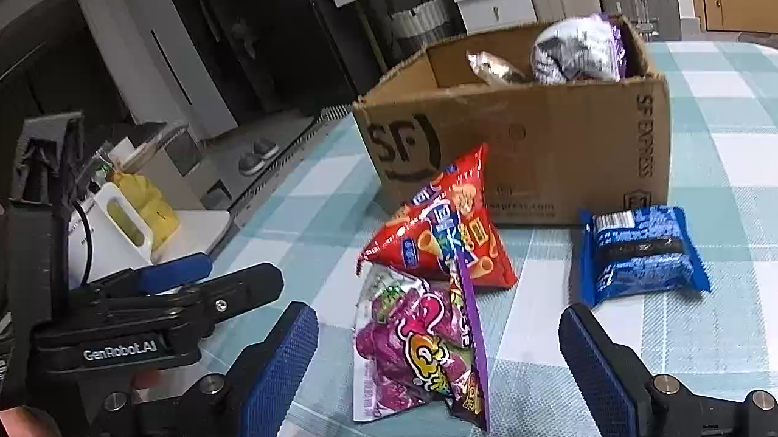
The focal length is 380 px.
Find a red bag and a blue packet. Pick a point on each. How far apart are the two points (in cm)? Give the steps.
Red bag: at (412, 244), depth ≈ 18.1 cm
Blue packet: at (642, 249), depth ≈ 17.6 cm
Offset across the image ≈ 12.0 cm
Depth offset = 18.1 - 17.6 = 0.5 cm
Straight-line distance = sqrt(offset across the image^2 + depth offset^2) = sqrt(12.0^2 + 0.5^2) = 12.0 cm
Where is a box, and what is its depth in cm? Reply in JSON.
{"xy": [591, 145], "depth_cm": 18.9}
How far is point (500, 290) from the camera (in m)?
0.224
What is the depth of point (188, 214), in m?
0.800
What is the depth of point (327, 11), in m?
1.728
